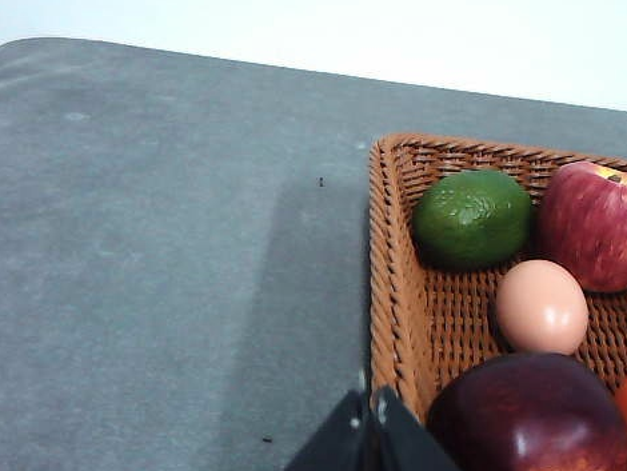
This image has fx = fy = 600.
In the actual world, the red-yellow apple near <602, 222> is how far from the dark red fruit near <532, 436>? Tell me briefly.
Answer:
Around 17 cm.
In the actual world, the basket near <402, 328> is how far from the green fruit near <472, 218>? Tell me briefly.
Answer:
Around 13 cm.
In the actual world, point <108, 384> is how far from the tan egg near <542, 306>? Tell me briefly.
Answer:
Around 20 cm.
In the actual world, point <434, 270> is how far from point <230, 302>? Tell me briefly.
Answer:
Around 12 cm.
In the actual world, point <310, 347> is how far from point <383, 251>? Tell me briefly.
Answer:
Around 7 cm.
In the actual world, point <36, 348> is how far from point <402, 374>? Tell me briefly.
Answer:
Around 18 cm.
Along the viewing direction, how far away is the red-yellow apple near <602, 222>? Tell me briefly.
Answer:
The depth is 31 cm.
